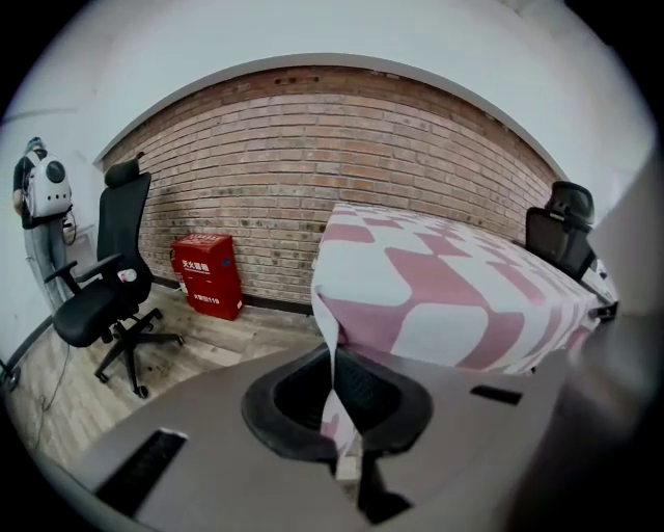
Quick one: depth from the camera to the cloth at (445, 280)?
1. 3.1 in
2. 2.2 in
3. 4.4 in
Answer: 3.
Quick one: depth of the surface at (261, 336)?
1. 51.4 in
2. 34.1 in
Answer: 2.
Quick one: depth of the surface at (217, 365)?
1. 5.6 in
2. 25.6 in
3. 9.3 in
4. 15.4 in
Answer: 2.
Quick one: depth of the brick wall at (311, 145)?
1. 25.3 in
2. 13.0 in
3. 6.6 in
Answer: 1.
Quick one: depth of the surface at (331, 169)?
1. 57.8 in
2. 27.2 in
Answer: 2.
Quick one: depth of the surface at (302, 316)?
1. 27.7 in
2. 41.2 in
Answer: 2.
